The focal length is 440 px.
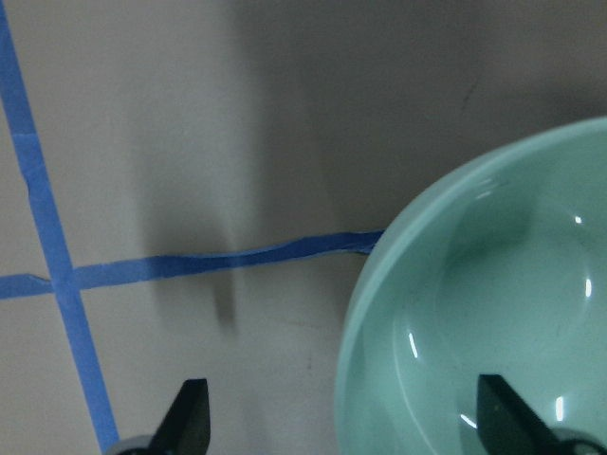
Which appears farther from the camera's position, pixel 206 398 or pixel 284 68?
pixel 284 68

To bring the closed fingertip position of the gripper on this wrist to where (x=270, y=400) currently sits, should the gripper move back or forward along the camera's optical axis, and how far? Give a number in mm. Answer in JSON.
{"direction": "forward", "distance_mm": 37}

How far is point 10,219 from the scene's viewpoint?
17.4 cm

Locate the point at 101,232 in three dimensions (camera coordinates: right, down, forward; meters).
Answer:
(-0.082, 0.001, 0.177)

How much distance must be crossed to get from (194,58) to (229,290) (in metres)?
0.09

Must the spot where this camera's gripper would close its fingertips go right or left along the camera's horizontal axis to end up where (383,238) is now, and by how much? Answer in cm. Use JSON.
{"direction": "right", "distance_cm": 1.9}

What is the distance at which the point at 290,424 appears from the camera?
0.20 metres

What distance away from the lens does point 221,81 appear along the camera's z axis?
0.543ft

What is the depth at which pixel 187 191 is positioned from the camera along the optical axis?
0.17 m

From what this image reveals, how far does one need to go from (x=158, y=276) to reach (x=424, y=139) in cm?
12.1

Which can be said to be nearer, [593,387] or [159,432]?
[159,432]

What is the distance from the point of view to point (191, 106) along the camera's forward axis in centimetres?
16.7

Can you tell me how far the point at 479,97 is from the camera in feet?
0.56

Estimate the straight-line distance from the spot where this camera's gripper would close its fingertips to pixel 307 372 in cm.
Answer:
3.7

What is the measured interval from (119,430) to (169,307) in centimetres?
6.5

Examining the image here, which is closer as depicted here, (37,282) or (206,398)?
(206,398)

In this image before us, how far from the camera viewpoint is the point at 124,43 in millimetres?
161

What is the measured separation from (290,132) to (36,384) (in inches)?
6.09

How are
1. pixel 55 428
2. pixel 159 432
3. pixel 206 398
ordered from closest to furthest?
pixel 159 432
pixel 206 398
pixel 55 428

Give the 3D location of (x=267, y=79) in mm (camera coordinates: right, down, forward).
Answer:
(-14, -57, 166)

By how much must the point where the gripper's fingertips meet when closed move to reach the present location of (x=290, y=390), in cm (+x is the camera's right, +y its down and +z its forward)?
(-1.9, 1.4, 3.6)

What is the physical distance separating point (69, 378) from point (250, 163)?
0.12 m

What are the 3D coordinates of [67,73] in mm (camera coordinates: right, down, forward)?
(-88, -58, 163)

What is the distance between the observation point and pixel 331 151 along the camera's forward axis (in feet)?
0.57

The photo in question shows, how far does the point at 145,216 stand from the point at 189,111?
45 mm

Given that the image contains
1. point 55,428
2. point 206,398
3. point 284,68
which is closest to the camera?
point 206,398

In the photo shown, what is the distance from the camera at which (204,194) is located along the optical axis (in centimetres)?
17.5
